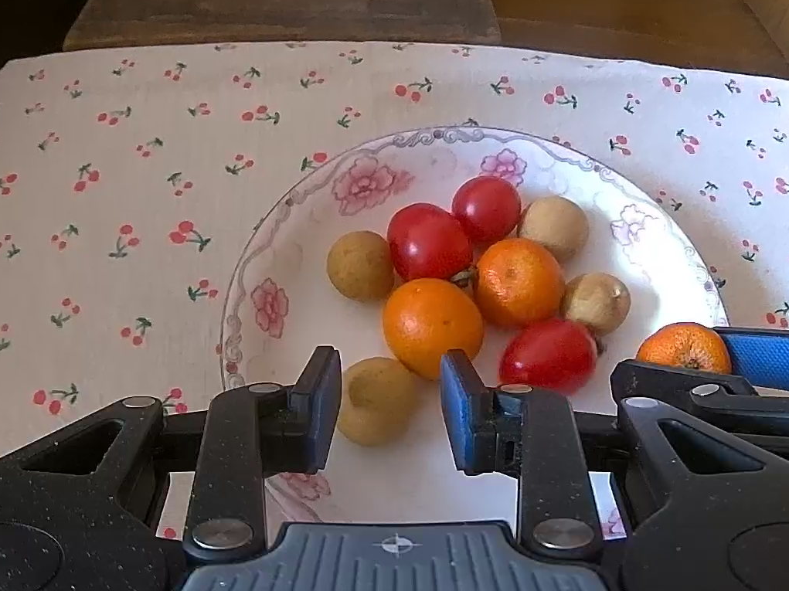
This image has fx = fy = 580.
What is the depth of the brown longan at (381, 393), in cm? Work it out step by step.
True size ~ 3.0 cm
Edge pixels: (375, 447), (386, 359)
Apparent size = sqrt((386 - 375)**2 + (447 - 359)**2) = 89 px
Depth = focal length * true size / apparent size = 580 * 3.0 / 89 = 19.6 cm
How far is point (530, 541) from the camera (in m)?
0.060
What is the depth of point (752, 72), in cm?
78.7
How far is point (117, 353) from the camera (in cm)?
20.6
